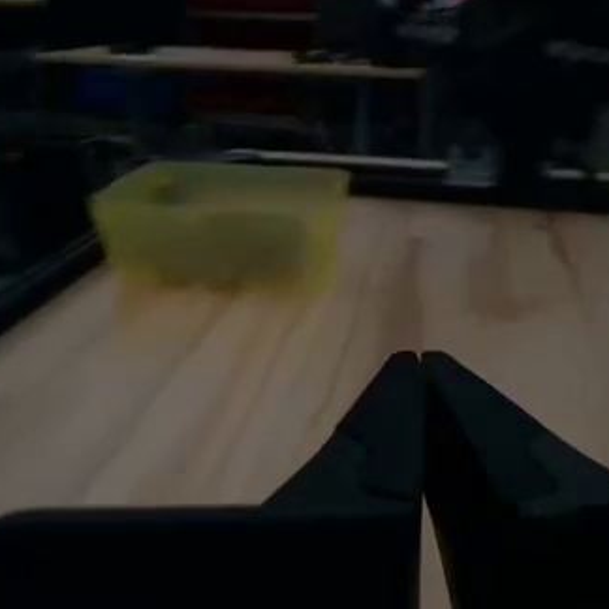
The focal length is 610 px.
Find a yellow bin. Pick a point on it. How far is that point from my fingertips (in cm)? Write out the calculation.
Where the fingertips would meet: at (427, 382), depth ≈ 11.0 cm
Yellow bin: at (226, 226), depth ≈ 44.0 cm
Ahead = object depth - fingertip depth = 44.0 - 11.0 = 33.0 cm
Right of the fingertips ≈ -11.4 cm
Down from the fingertips ≈ -5.5 cm
Total distance = sqrt(ahead^2 + right^2 + down^2) = sqrt(33.0^2 + (-11.4)^2 + (-5.5)^2) = 35.3 cm
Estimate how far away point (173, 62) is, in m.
2.765
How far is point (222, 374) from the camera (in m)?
0.367
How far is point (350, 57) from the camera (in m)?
2.809
